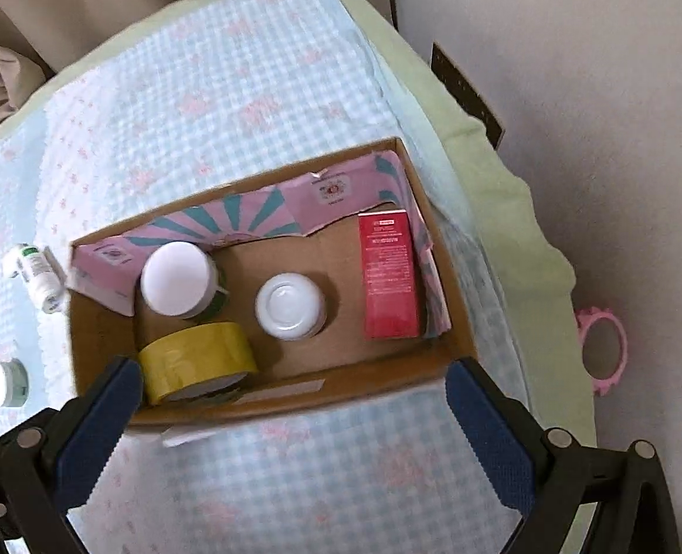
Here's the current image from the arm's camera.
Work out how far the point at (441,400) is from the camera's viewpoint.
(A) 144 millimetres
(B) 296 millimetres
B
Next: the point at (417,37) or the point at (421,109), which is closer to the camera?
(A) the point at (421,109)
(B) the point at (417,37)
A
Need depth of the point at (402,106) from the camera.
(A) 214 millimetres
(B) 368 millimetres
B
